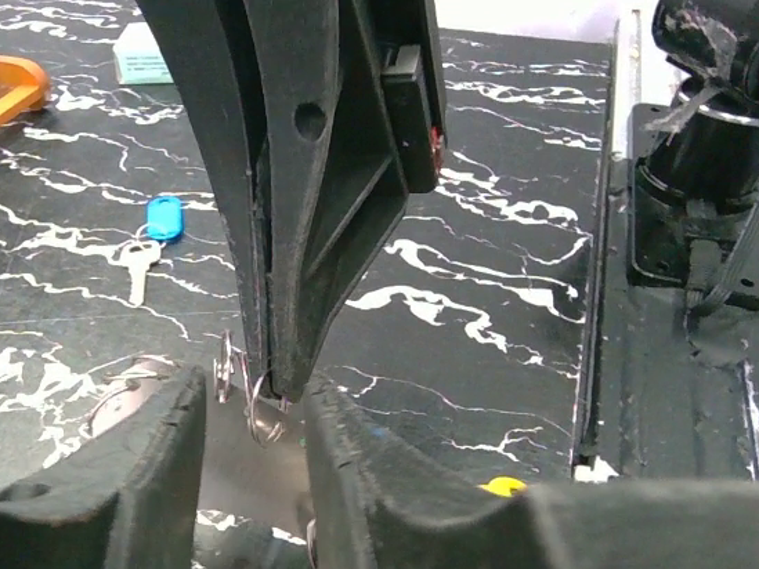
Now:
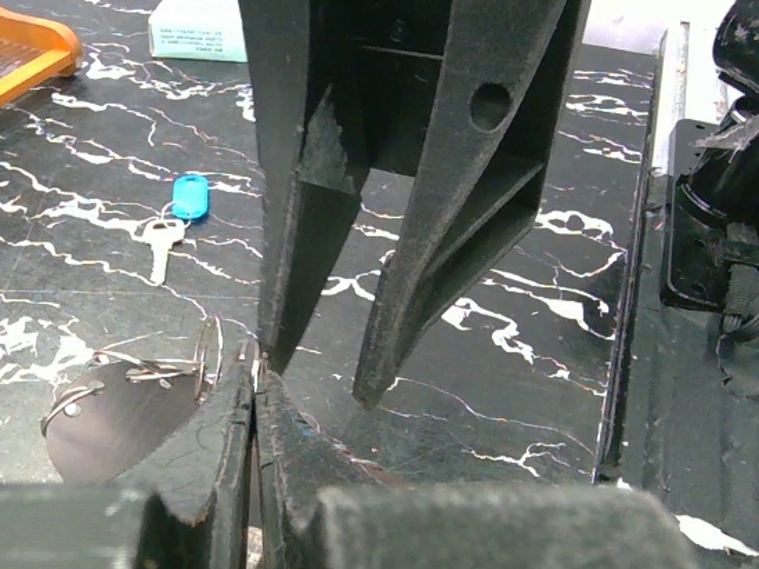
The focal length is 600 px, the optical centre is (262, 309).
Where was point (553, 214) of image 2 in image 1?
[518, 206]
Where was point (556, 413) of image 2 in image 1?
[531, 398]
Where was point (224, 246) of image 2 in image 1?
[200, 263]
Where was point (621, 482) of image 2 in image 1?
[599, 460]
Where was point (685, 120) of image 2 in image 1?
[640, 105]
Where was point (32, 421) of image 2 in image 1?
[22, 449]
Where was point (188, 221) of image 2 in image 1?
[164, 242]
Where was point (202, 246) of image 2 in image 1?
[179, 265]
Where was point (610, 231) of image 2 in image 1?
[574, 217]
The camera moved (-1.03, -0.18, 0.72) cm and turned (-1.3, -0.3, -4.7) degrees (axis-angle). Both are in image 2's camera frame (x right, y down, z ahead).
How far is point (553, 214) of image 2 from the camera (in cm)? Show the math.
Match in image 1: (518, 206)
Lens distortion: small
With the camera's turn undone = (518, 206) rotated by (1.3, 0.3, 4.7) degrees = (531, 213)
Disparity in x = 531 - 553 = -22 px
Pixels from centre = 531 - 262 = 269 px
Depth = (focal length × move right - pixels from centre × move ahead) / disparity = (600 × (-1.03) - 269 × 0.72) / (-22) = (-618 - 193.68) / (-22) = -811.68 / (-22) = 36.9 cm
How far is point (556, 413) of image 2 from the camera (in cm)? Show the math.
Match in image 1: (531, 398)
Lens distortion: small
With the camera's turn undone = (531, 398) rotated by (1.3, 0.3, 4.7) degrees = (526, 406)
Disparity in x = 526 - 556 = -30 px
Pixels from centre = 526 - 262 = 264 px
Depth = (focal length × move right - pixels from centre × move ahead) / disparity = (600 × (-1.03) - 264 × 0.72) / (-30) = (-618 - 190.08) / (-30) = -808.08 / (-30) = 26.9 cm
